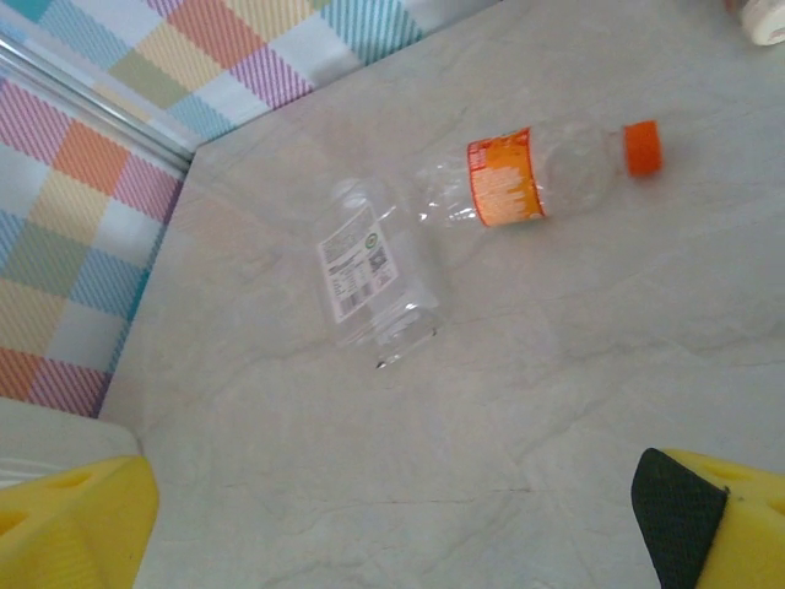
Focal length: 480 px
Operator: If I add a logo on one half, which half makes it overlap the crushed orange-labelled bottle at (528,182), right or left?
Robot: right
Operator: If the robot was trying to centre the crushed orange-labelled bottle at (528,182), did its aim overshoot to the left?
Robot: yes
